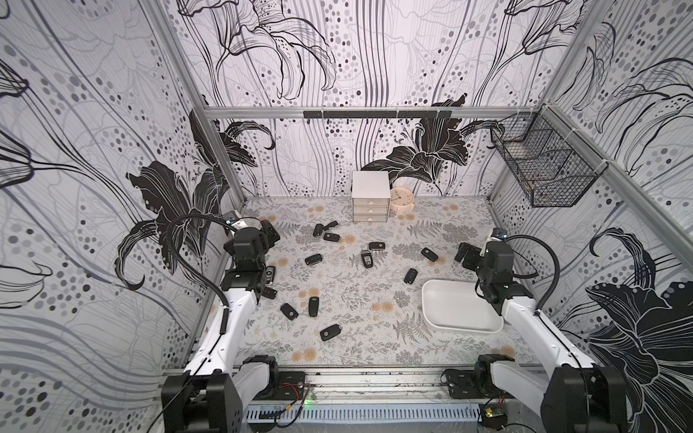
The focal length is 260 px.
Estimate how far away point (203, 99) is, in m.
0.904
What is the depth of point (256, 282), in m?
0.578
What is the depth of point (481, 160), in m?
1.126
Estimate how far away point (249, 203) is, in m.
1.225
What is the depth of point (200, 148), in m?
0.944
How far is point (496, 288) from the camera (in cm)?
61.7
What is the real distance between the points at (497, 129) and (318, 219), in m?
0.798
